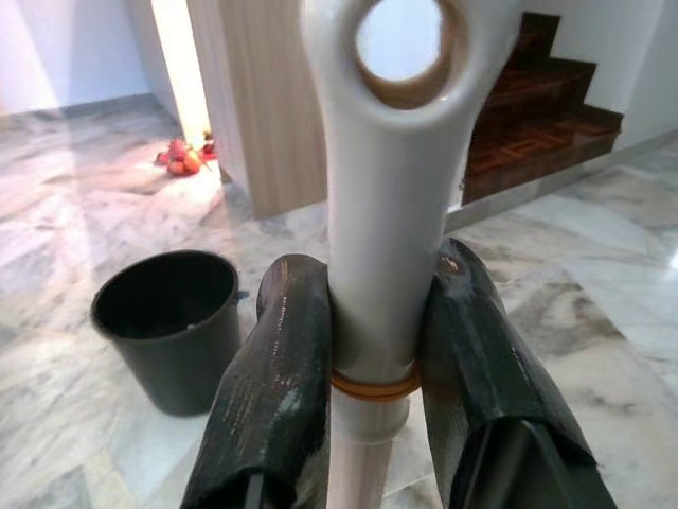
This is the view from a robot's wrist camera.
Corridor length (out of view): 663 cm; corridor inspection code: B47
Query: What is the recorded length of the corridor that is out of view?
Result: 663 cm
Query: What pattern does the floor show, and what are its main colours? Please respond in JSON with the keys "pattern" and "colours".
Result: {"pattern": "marbled veining", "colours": ["white", "grey"]}
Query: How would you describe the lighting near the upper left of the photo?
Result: Bright light enters there and leaves part of the scene overexposed.
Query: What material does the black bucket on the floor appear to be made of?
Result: Plastic
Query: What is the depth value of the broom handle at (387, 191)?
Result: About 64mm from the camera.
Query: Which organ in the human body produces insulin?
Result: The pancreas
